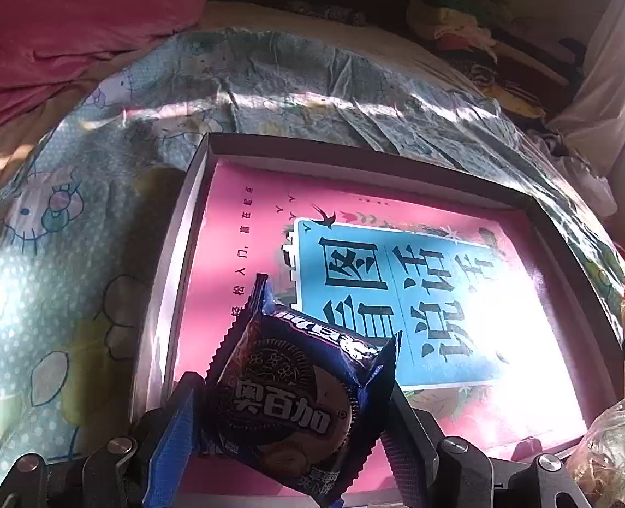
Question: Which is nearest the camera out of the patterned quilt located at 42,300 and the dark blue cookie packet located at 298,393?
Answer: dark blue cookie packet

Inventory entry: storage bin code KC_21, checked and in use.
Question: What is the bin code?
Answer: The bin code is KC_21.

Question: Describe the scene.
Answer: A gripper holds a small, shiny wrapped snack above a shallow box containing a pink book with a blue panel and Chinese characters. The box rests on a light blue patterned cloth, with bright sunlight falling across it. More fabric and a pile of folded cloth are in the background.

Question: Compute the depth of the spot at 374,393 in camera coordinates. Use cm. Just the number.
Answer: 9.5

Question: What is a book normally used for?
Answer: Reading

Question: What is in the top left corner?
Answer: It is a piece of pink fabric, possibly a blanket or pillow.

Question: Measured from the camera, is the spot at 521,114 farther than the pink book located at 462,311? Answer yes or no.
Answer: Yes

